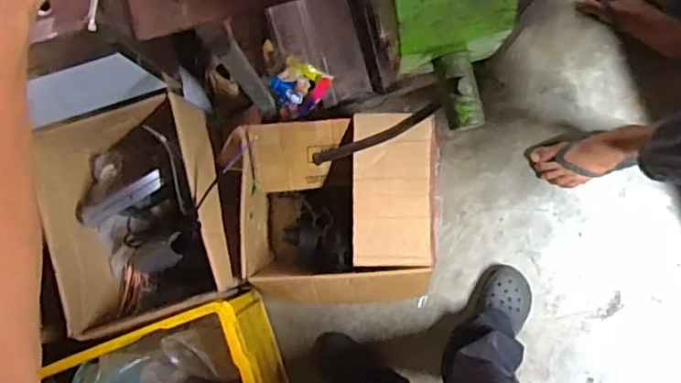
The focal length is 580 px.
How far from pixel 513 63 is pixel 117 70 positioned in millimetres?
909

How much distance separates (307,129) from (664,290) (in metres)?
0.892

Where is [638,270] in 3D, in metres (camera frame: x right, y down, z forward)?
(0.671, 0.178, 1.299)

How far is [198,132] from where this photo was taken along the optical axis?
1108 millimetres

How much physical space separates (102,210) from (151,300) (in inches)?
8.81

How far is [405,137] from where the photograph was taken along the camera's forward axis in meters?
1.074

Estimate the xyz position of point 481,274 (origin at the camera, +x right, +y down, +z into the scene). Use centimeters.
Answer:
(32.1, 18.8, 131.1)

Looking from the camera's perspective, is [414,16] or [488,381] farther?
[488,381]

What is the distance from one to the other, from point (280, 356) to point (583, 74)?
94.5 centimetres

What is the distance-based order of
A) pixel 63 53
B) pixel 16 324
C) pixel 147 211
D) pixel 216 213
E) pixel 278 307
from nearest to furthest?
pixel 16 324 < pixel 63 53 < pixel 216 213 < pixel 147 211 < pixel 278 307

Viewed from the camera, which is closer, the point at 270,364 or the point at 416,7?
the point at 416,7

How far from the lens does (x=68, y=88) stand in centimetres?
106.1

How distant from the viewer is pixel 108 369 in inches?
42.74

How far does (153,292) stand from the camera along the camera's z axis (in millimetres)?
1246

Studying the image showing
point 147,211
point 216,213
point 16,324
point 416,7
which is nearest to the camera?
point 16,324

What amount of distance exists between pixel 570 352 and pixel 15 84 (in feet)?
4.129

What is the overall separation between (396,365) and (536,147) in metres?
0.599

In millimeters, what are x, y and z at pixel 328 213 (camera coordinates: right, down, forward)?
(-26, 46, 1227)

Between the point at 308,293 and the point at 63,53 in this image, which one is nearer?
the point at 63,53

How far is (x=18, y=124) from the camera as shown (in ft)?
1.157

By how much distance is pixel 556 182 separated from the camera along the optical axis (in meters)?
1.288

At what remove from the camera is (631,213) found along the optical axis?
1.298m

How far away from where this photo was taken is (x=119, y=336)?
1.050 m
